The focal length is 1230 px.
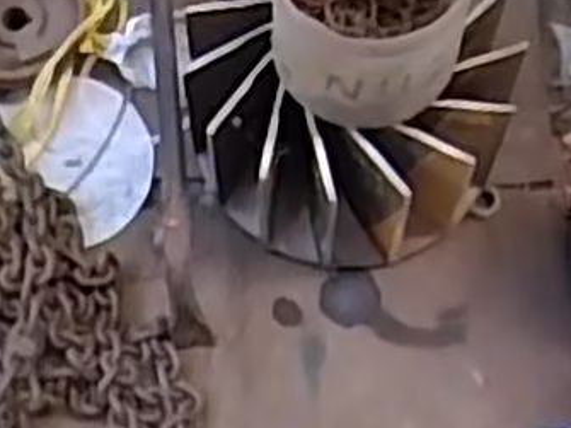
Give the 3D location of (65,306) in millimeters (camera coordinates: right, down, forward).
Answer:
(-148, 62, 817)

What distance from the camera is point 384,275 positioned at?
0.858m

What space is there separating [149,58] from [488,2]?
0.245m

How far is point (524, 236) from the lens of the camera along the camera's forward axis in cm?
88.3

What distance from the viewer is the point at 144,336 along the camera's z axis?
2.697 feet

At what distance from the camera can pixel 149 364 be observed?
814mm

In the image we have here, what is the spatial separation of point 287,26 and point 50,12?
249mm

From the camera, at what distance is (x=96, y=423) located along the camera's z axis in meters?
0.798

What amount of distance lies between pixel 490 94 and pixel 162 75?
9.08 inches

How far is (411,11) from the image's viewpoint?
74.5cm

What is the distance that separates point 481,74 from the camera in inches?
31.49

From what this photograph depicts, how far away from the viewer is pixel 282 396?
2.702 ft

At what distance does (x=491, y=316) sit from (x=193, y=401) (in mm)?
215

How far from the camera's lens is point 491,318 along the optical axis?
856mm

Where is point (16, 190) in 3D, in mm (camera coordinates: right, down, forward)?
(-187, -17, 844)

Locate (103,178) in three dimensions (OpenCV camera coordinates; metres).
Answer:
(-0.131, -0.026, 0.875)
